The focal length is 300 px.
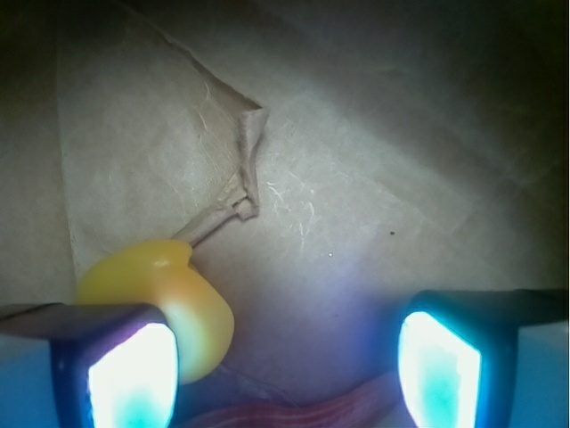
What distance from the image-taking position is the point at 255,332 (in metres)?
0.08

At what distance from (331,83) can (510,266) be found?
0.262ft

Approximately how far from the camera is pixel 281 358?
8.1 cm

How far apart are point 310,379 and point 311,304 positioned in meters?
0.02

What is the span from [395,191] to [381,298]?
1.26 inches

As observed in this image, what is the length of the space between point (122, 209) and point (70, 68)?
4.9 cm

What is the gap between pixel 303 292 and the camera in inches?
3.28

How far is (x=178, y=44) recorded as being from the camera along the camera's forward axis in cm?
8.8

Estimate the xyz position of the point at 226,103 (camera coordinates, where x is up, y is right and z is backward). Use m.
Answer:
(0.034, -0.013, -0.087)

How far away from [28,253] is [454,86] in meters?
0.13

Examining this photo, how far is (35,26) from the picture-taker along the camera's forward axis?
8.7cm

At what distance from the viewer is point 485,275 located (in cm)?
8.7

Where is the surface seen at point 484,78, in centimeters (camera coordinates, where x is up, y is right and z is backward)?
(4.0, 6.1, -7.8)

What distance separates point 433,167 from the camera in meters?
0.09

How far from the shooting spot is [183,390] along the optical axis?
0.261 feet

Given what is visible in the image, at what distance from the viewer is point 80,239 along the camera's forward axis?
3.17 inches

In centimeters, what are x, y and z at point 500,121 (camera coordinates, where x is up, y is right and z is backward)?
(2.8, 6.8, -8.1)

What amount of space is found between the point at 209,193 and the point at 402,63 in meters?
0.07
